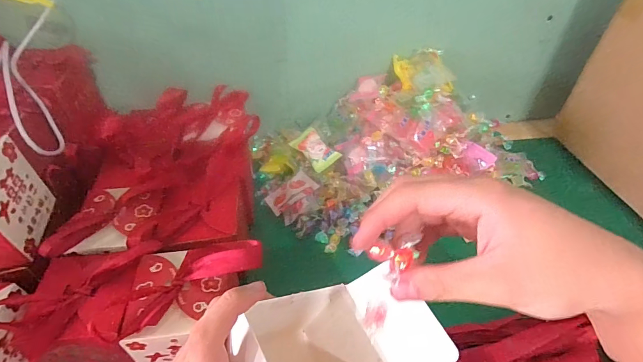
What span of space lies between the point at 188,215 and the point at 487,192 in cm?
28.9

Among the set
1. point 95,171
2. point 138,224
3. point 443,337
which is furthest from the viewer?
point 95,171

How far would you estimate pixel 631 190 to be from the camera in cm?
50.7

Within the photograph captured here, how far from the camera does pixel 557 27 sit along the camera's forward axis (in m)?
0.566

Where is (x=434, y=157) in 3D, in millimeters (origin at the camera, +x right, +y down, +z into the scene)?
(149, -32, 486)

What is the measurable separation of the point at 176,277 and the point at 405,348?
0.641ft

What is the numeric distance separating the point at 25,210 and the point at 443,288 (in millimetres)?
367

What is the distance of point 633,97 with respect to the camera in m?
0.491

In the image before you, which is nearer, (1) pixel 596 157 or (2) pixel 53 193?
(2) pixel 53 193

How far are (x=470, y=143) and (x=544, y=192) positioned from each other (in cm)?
16.8

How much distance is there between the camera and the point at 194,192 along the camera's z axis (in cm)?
39.5

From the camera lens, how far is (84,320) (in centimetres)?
29.7

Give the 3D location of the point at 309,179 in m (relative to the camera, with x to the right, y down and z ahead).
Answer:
(-0.016, -0.002, 0.500)

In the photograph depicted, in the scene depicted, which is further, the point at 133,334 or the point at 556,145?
the point at 556,145

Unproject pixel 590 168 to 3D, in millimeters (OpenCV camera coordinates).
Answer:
(413, -19, 564)

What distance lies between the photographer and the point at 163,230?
36.3 centimetres

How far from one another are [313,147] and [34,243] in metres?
0.327

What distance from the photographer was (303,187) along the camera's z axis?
1.612 feet

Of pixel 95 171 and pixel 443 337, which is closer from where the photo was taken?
pixel 443 337

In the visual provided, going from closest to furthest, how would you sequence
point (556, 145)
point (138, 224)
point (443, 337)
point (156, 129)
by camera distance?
1. point (443, 337)
2. point (138, 224)
3. point (156, 129)
4. point (556, 145)

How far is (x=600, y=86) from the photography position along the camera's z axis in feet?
1.755

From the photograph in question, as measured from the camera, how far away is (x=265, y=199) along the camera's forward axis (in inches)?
19.81

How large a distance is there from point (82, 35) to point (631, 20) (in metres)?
0.698
